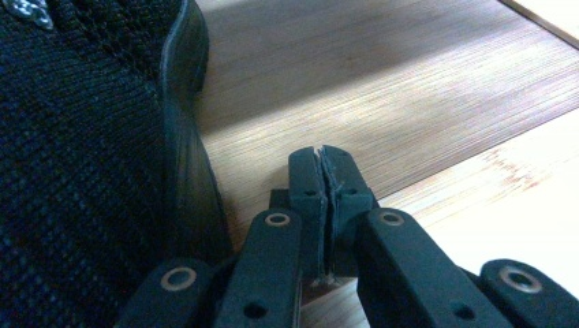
Between the surface at <432, 212> and the surface at <406, 44>, the one closer to the camera is the surface at <432, 212>.
The distance from the camera to the surface at <358, 47> exceeds that to the surface at <292, 116> by 2.5cm.
The distance between the lens and the surface at <212, 216> is 9.5cm.
As for the surface at <238, 220> and the surface at <294, 74>, the farther away is the surface at <294, 74>.
